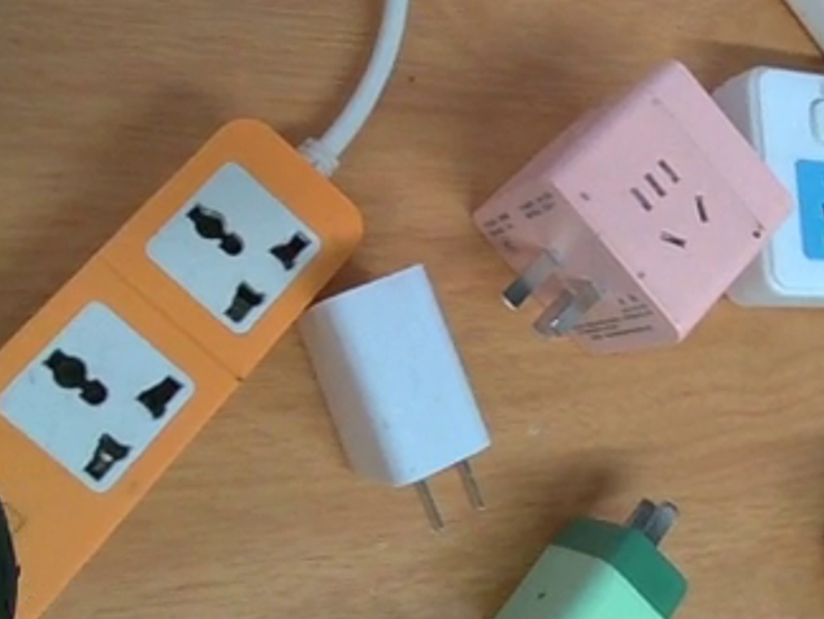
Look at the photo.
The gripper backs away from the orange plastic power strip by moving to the right.
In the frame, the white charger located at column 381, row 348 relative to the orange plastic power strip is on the right.
